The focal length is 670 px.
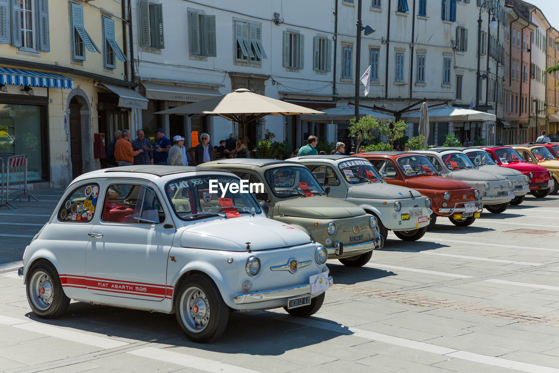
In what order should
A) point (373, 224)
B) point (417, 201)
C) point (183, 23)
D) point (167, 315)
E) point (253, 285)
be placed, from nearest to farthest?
point (253, 285) < point (167, 315) < point (373, 224) < point (417, 201) < point (183, 23)

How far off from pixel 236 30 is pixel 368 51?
11227 millimetres

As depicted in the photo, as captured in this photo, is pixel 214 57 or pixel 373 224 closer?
pixel 373 224

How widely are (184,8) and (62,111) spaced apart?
8201mm

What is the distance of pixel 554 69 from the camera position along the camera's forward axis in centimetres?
5753

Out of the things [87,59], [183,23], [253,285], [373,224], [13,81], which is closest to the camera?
[253,285]

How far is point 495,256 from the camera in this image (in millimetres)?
11836

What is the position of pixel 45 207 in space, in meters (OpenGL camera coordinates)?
(-5.97, -0.52, -17.11)

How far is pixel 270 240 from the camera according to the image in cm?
671

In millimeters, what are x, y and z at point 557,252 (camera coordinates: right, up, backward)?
(5105, -1221, -12359)

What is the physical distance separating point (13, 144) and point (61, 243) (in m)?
14.2

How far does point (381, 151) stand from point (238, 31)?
16821 mm

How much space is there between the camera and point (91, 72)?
76.6 feet

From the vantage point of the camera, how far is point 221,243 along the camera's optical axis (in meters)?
6.50

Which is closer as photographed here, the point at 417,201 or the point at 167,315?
the point at 167,315

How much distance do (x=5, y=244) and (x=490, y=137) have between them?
156 ft

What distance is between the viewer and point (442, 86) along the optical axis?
4450 cm

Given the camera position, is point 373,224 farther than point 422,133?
No

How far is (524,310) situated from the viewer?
26.1ft

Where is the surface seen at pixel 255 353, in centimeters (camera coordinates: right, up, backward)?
(-22, -153, -616)

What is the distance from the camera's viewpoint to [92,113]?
23672 millimetres

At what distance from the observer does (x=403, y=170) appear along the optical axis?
14.8m

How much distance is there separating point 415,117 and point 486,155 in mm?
13555
